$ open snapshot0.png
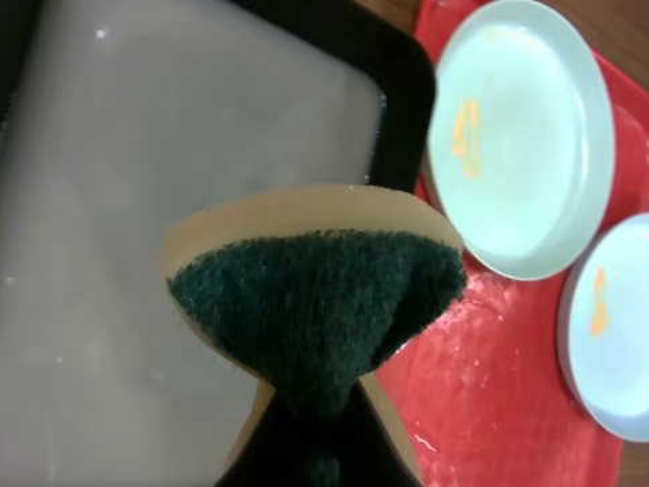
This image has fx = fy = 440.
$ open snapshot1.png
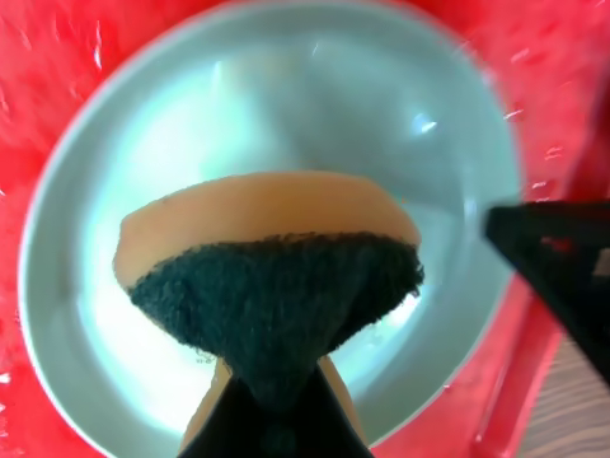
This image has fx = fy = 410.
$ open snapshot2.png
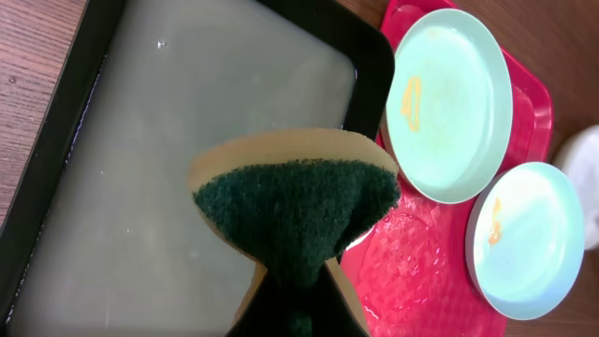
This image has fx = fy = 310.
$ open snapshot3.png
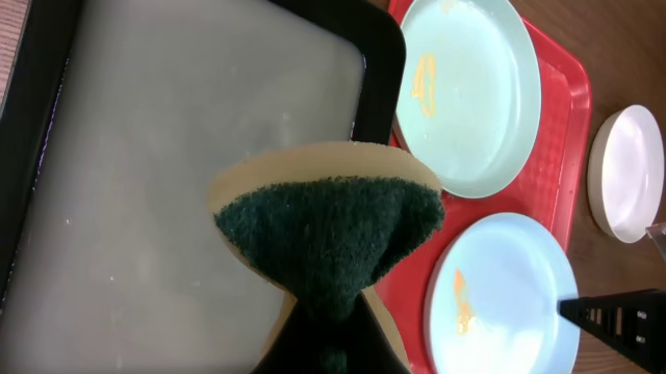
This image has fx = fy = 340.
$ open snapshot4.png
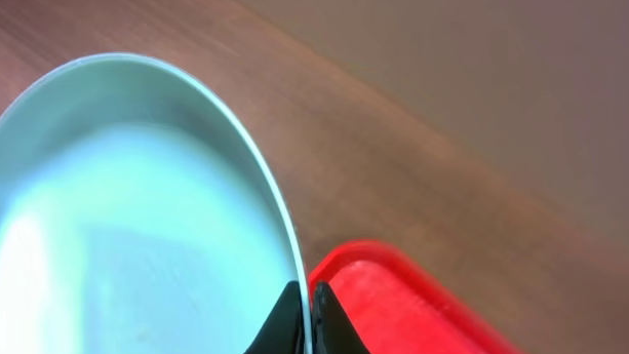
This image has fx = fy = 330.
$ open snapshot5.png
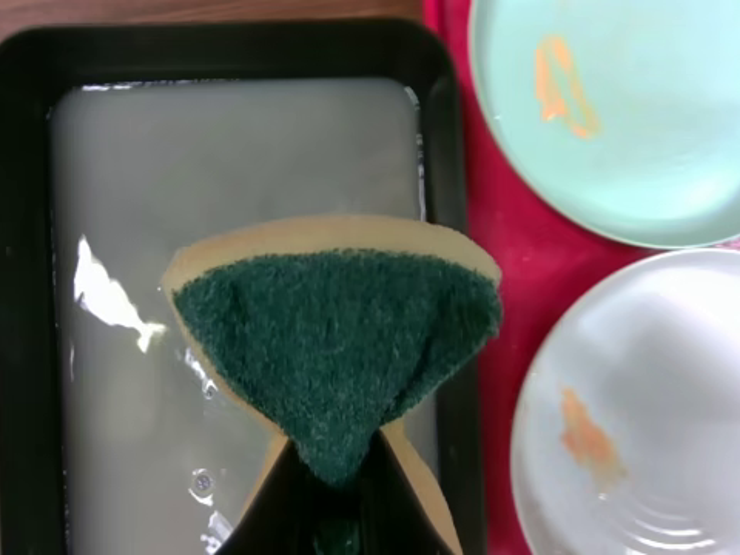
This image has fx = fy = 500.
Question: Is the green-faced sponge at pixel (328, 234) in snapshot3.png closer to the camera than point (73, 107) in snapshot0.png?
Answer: yep

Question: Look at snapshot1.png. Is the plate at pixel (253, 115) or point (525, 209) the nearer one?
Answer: plate at pixel (253, 115)

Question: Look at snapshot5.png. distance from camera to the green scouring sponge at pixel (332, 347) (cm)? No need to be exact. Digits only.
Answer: 7

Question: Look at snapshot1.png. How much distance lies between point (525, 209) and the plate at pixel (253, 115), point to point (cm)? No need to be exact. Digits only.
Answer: 11

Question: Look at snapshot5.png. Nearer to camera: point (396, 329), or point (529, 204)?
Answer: point (396, 329)

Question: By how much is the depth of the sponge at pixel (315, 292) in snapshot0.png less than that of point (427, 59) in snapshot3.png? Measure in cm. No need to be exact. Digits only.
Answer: 22

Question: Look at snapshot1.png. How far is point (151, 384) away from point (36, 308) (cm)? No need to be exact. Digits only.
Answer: 5

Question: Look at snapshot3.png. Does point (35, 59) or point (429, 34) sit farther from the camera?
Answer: point (429, 34)

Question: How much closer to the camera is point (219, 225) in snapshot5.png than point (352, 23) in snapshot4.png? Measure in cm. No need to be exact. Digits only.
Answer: 19

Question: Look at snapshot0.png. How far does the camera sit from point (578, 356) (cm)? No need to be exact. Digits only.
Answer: 35

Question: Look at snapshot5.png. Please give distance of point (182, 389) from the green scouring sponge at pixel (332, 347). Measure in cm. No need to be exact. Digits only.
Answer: 18

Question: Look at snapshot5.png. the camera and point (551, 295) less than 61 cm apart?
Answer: yep

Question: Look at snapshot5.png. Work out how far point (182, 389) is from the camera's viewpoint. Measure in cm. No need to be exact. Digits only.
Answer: 22

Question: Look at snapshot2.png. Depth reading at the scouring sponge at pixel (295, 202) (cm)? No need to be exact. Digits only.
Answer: 7

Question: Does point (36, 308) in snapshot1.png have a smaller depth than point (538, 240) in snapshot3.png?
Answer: yep

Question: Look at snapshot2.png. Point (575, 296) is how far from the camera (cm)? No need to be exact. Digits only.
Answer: 48

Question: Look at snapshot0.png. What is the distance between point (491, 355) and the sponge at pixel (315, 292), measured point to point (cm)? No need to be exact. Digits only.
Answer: 28

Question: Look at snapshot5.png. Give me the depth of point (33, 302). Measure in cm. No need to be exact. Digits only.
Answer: 20

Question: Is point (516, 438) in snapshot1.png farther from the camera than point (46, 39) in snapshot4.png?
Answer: nope

